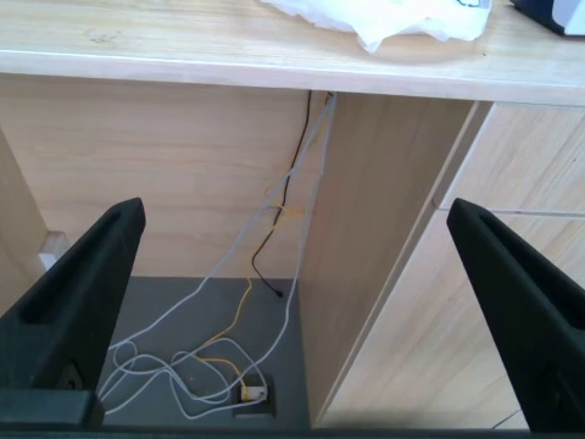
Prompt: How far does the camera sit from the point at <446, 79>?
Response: Roughly 332 millimetres.

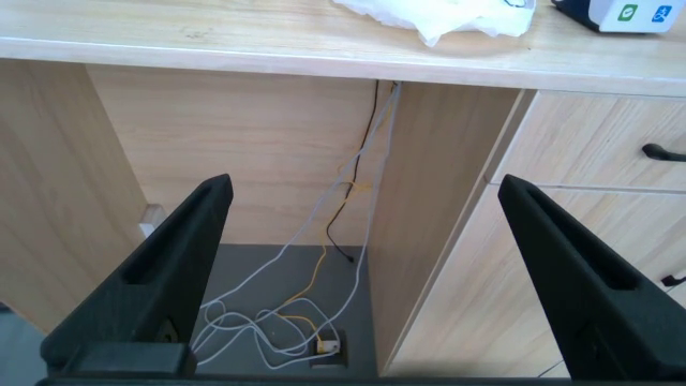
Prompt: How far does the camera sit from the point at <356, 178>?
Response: Roughly 1094 millimetres.

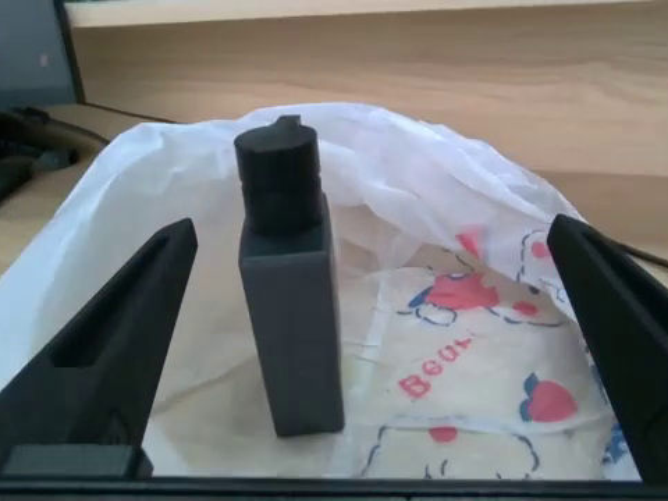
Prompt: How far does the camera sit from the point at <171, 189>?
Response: Roughly 230 millimetres.

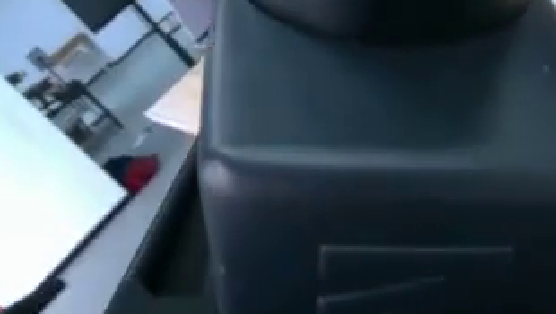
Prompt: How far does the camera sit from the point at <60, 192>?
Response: Roughly 3883 millimetres.

